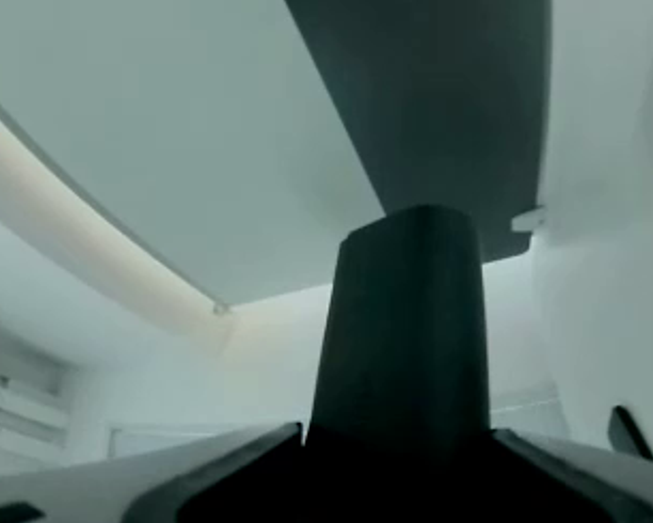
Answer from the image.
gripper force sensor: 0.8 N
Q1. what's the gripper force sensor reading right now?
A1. 0.8 N

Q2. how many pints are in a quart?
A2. 2 pints

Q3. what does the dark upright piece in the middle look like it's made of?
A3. it looks like it's made of dark plastic or something similar.

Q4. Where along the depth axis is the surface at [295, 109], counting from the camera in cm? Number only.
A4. 50.2

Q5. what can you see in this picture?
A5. there's a dark upright piece in front, a big dark flat panel above it, pale walls, a ceiling and a glowing light strip.

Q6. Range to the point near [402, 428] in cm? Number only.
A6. 9.3

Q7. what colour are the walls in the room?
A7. white or very pale

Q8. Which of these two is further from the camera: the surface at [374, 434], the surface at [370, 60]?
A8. surface at [370, 60]

